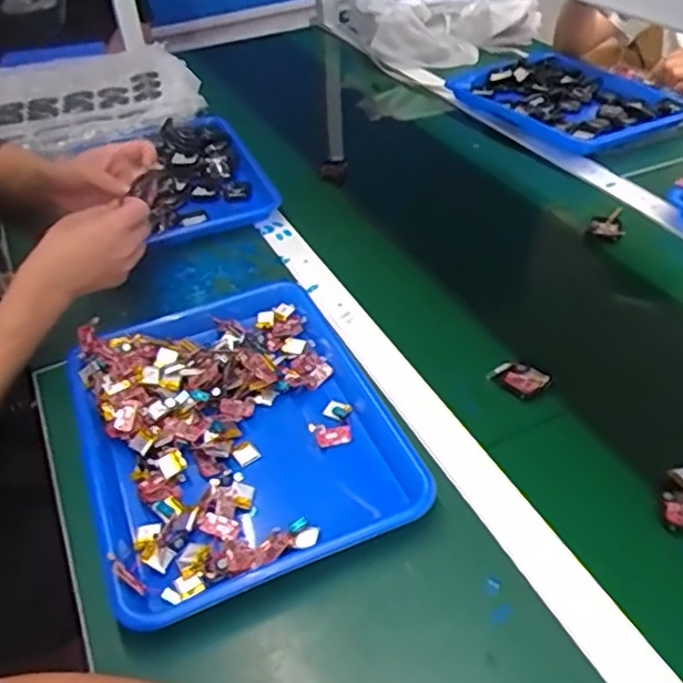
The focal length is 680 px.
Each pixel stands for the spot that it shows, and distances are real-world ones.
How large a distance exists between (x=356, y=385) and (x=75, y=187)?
16.88 inches

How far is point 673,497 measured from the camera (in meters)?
0.517

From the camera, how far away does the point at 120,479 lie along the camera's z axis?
57.4cm

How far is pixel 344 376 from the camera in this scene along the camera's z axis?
2.118ft

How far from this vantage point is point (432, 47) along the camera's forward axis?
1.285 m

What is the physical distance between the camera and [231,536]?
52.3 cm

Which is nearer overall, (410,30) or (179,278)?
(179,278)

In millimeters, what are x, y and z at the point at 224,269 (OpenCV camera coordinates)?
(-138, -84, 802)

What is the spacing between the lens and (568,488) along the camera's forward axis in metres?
0.574

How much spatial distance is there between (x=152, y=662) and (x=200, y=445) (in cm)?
17.7

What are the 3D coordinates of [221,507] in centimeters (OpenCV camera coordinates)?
(-9.4, 12.9, 53.0)

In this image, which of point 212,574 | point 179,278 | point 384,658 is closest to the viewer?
point 384,658

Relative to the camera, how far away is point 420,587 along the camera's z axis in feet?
1.584

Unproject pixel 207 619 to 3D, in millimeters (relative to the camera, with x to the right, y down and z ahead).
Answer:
(-92, 191, 467)

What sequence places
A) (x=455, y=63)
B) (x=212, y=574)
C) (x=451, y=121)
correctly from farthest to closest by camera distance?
(x=451, y=121) > (x=455, y=63) > (x=212, y=574)

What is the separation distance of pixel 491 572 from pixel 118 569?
10.47 inches

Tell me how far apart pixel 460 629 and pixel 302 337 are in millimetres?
323

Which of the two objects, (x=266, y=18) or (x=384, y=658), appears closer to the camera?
(x=384, y=658)

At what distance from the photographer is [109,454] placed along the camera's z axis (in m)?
0.588

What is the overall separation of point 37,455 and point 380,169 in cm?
100.7

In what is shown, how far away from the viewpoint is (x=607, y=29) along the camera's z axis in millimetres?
1155

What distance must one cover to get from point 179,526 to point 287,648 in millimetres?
122
